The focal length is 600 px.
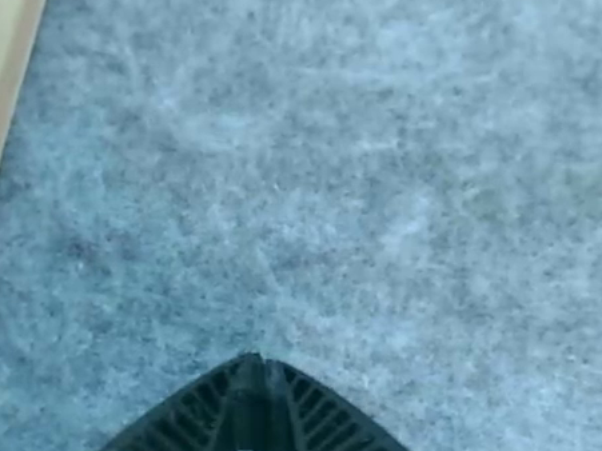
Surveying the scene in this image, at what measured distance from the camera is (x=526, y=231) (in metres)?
0.13

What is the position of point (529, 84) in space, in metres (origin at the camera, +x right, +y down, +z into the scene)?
(0.051, -0.032, 0.138)

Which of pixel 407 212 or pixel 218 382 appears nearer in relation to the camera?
pixel 218 382

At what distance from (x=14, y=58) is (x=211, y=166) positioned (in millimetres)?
51

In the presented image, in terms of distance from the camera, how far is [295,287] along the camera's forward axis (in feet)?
0.44

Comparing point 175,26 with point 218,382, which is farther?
point 175,26

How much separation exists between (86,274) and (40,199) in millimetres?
21

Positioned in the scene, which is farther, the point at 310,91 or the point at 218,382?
the point at 310,91

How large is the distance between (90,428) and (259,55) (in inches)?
3.64

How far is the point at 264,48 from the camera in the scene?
14.3 cm

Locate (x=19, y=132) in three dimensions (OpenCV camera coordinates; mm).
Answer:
(-66, -22, 144)

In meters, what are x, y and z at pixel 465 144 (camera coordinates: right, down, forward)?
(0.037, -0.018, 0.136)

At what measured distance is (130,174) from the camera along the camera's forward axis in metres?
0.14

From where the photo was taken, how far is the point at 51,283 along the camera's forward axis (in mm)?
136

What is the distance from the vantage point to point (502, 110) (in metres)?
0.14

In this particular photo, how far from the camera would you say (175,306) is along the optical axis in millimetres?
134

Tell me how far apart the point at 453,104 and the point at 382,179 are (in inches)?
0.92

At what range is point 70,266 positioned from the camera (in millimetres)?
137

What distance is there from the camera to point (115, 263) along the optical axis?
136 mm

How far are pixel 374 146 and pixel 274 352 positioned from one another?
5.2 centimetres
